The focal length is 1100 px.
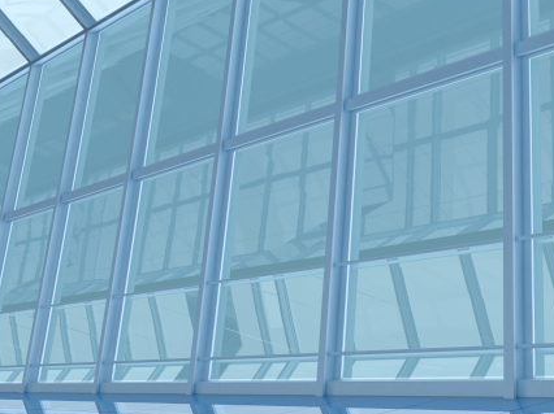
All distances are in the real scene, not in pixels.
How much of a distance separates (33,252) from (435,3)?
24.8m

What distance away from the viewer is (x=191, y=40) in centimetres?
4220

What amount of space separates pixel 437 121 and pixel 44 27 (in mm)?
37539

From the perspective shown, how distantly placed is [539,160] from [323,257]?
14260mm

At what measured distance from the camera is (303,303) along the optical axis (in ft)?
139

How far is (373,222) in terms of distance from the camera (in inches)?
1821

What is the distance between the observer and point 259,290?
40.8m

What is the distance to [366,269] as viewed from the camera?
149ft

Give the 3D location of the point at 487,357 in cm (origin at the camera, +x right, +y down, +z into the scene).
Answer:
(863, 589, 4928)

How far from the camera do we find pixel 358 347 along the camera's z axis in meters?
44.5

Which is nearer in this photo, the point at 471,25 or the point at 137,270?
the point at 137,270

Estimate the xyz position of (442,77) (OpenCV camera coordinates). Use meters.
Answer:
(1.28, -0.99, 8.61)

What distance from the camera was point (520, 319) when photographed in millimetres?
7628

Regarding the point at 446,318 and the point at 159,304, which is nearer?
the point at 159,304

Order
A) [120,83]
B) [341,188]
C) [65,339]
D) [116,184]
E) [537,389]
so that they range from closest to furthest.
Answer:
[537,389]
[341,188]
[116,184]
[65,339]
[120,83]

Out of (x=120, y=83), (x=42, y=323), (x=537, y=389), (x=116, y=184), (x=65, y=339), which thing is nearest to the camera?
(x=537, y=389)

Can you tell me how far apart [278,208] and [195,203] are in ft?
14.0

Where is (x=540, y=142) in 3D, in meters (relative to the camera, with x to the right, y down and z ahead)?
(12.24, -3.10, 52.92)

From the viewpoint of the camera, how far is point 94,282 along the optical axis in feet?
116

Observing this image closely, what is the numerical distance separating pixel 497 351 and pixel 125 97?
20295 millimetres

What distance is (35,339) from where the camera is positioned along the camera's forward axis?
14175 mm

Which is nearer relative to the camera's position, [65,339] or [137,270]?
[65,339]

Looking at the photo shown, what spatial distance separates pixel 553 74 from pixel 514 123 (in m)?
47.8
